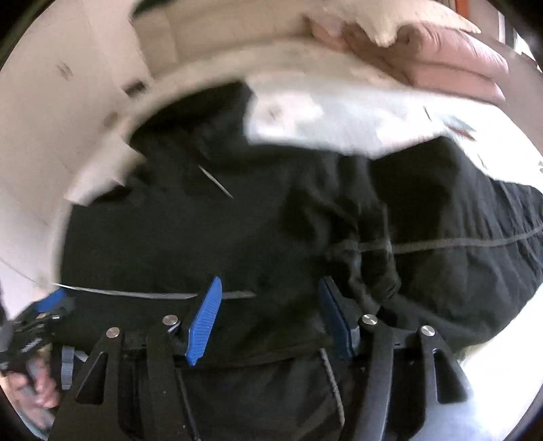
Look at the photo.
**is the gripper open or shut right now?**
it's open, with a wide gap between the two blue-tipped fingers.

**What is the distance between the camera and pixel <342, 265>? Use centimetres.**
Around 15.9 cm.

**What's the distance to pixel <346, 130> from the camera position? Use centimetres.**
Around 29.4 cm.

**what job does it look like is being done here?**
it looks like a dark piece of clothing laid out on a bed is being handled, maybe to fold it.

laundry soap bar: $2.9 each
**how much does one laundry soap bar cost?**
$2.9

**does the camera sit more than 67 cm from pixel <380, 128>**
No.

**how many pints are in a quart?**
2 pints

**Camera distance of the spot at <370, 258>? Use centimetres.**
Around 15.4 cm.

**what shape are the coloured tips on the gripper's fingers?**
they're narrow, slanted strips, a bit like parallelograms.

